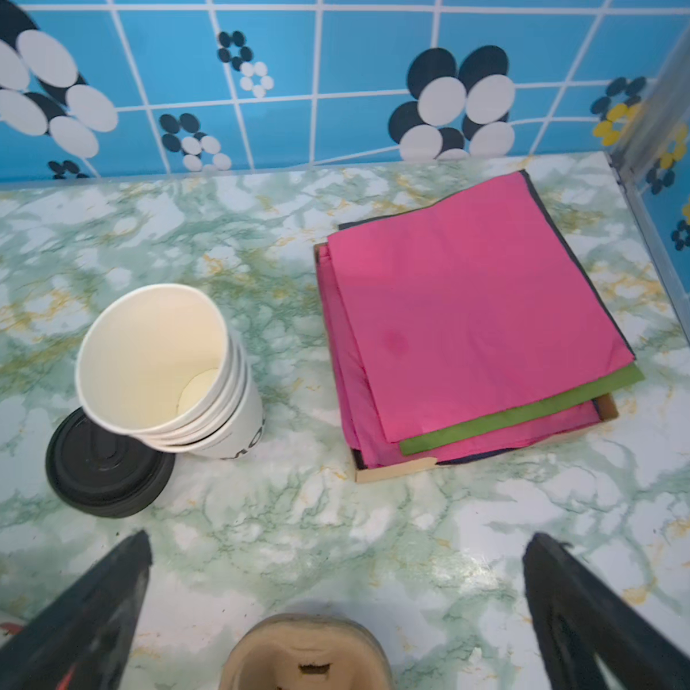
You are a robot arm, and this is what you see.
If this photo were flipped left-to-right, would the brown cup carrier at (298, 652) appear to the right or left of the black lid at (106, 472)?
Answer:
Left.
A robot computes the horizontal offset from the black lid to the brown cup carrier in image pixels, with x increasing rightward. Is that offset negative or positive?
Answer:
Positive.
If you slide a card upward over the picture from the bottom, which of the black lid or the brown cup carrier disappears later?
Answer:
The black lid.
